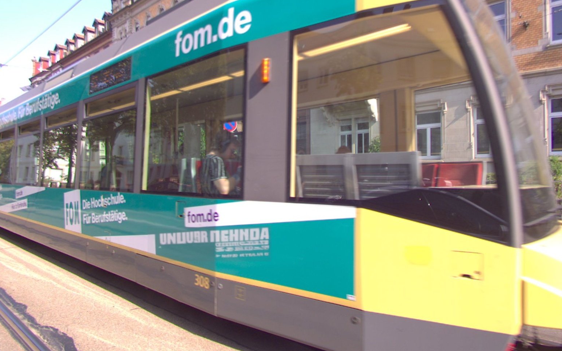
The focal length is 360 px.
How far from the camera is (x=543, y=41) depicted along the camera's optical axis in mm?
2814

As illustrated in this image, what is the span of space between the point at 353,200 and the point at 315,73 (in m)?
0.88

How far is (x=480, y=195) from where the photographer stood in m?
2.14

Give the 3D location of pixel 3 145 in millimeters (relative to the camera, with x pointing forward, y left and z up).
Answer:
(8102, 6336, 667)

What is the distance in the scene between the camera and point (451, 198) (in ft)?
7.32

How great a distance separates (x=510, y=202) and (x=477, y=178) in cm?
22

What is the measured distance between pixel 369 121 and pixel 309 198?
27.0 inches

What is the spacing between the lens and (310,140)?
255cm

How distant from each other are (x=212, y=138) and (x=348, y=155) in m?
4.07

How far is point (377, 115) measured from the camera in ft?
7.38

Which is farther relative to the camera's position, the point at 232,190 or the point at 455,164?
the point at 232,190

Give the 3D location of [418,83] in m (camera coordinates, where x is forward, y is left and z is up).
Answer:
(4.25, -1.61, 1.04)

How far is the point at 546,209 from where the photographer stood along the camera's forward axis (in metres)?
2.02

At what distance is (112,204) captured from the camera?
4334 mm

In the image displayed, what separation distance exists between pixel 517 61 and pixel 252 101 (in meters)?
3.54

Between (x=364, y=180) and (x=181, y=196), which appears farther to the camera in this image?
(x=181, y=196)

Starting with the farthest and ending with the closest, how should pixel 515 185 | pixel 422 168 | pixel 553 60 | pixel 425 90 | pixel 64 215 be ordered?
pixel 64 215 > pixel 425 90 > pixel 553 60 > pixel 422 168 > pixel 515 185

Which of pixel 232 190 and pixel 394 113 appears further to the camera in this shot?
pixel 232 190

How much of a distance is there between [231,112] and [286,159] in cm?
398

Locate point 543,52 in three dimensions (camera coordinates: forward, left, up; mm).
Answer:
(3458, -2472, 1131)

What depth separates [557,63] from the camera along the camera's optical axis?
328cm

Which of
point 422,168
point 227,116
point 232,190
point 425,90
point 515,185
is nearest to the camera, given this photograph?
point 515,185

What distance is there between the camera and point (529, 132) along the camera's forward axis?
147 inches
